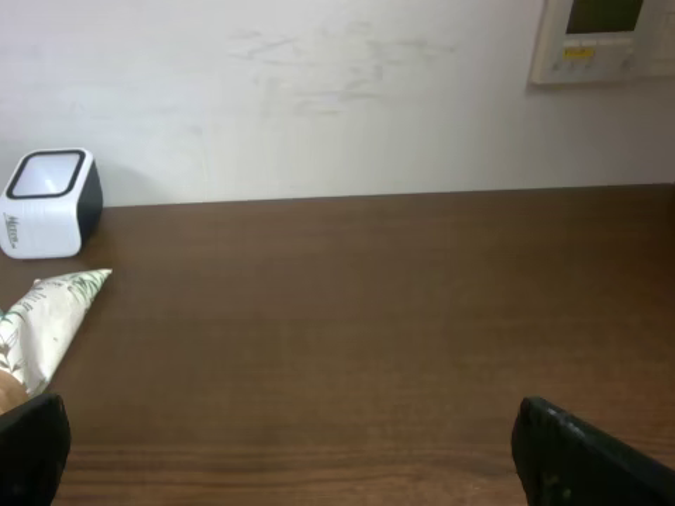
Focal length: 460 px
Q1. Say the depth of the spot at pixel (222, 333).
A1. I'd estimate 377 millimeters.

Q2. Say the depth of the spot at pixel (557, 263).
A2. I'd estimate 497 millimeters.

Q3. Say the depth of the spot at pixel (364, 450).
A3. I'd estimate 287 millimeters.

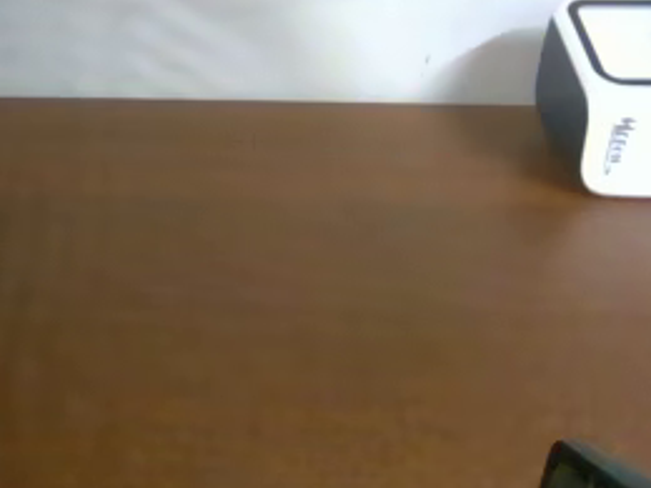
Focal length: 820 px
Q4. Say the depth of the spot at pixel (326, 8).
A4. I'd estimate 605 millimeters.

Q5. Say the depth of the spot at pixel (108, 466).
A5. I'd estimate 319 millimeters.

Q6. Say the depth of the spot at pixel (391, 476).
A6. I'd estimate 336 millimeters.

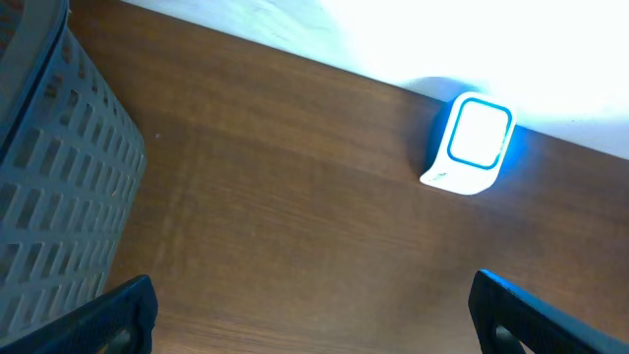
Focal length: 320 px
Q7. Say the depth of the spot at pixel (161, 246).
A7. I'd estimate 416 millimeters.

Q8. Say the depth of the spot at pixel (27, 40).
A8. I'd estimate 161 millimeters.

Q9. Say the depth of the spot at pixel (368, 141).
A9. I'd estimate 488 millimeters.

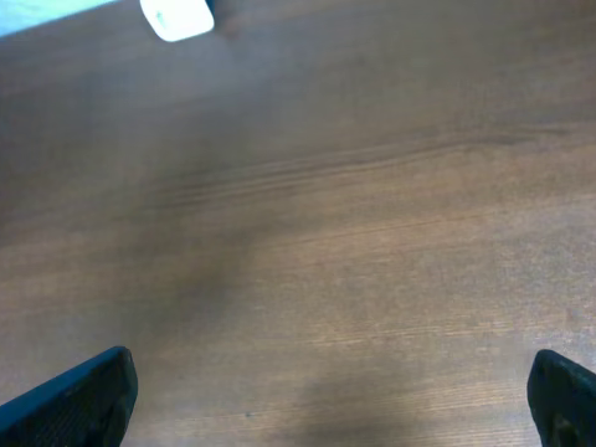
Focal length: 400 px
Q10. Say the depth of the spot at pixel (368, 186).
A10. I'd estimate 430 millimeters.

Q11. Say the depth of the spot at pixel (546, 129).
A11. I'd estimate 392 millimeters.

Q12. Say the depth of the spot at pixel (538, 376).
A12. I'd estimate 88 millimeters.

